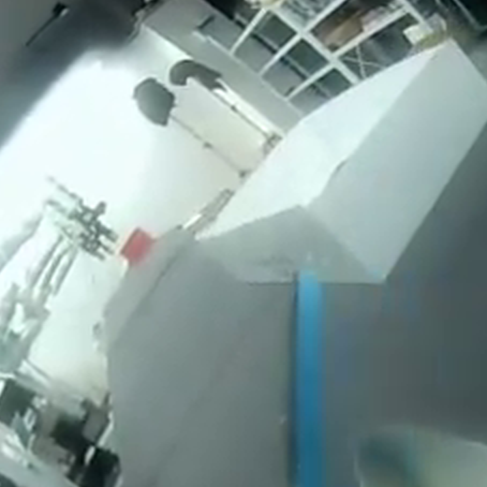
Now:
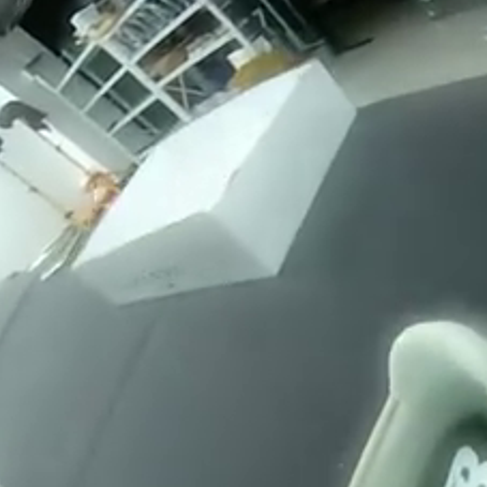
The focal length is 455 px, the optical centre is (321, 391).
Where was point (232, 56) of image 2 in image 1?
[408, 31]
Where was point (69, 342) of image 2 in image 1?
[199, 309]
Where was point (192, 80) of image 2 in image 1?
[369, 52]
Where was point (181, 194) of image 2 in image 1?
[293, 181]
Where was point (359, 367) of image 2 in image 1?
[429, 414]
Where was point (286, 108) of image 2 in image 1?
[405, 98]
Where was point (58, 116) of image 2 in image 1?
[233, 77]
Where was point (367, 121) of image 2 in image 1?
out of view
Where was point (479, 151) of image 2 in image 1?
out of view
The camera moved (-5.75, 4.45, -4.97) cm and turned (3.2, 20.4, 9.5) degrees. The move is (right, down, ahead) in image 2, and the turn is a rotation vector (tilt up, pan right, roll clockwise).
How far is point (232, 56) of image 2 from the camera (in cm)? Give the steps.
In image 1: (408, 31)
Lens distortion: too large to triangulate
Depth ≈ 271.0 cm
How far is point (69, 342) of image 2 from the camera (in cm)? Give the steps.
In image 1: (199, 309)
Lens distortion: too large to triangulate
Depth ≈ 75.2 cm
